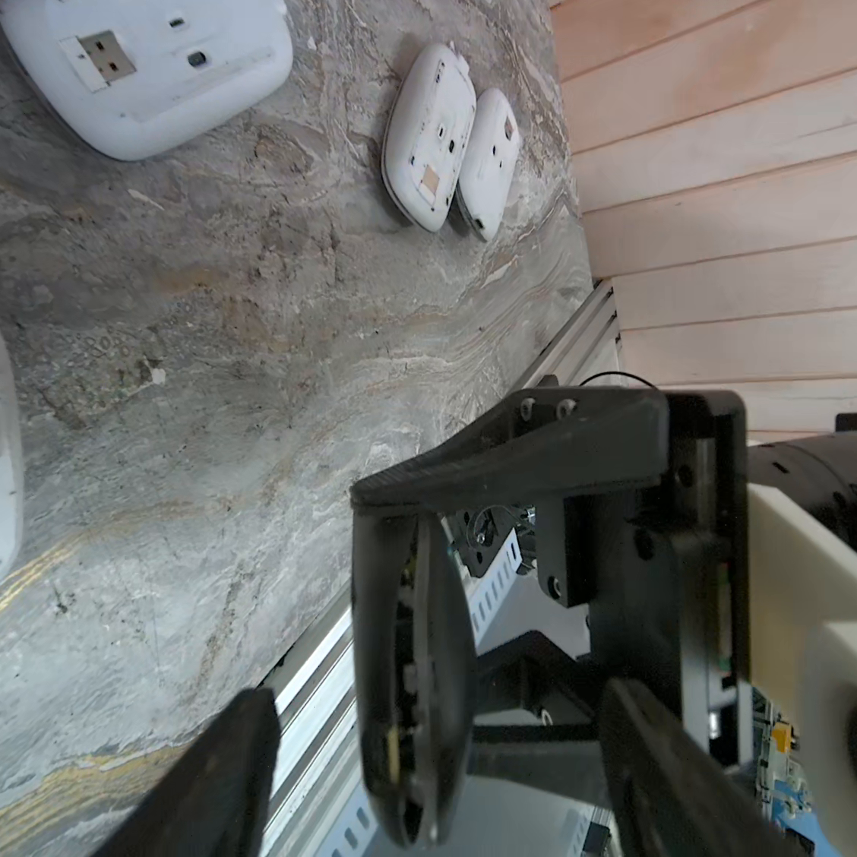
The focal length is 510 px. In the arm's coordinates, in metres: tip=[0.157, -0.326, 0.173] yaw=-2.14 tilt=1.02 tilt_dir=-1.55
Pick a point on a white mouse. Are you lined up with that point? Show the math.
White mouse: pixel (495, 140)
Spot straight below the gripper: (351, 666)
Offset right in the image ≈ 0.239 m
Offset up in the image ≈ 0.239 m
Image right, in the arm's axes = (cos(yaw), sin(yaw)) = (cos(-2.14), sin(-2.14)) = (-0.539, -0.842)
Image up, in the arm's axes = (-sin(yaw), cos(yaw)) = (0.842, -0.539)
Move = offset right · image right + offset up · image up = 0.239 · (-0.539, -0.842) + 0.239 · (0.842, -0.539) = (0.072, -0.330) m
New position = tip + move = (0.157, -0.326) + (0.072, -0.330) = (0.229, -0.656) m
Distance to move = √(0.072² + (-0.330)²) = 0.338 m
Lined up (within 0.02 m)? 0.338 ≥ 0.02, so no
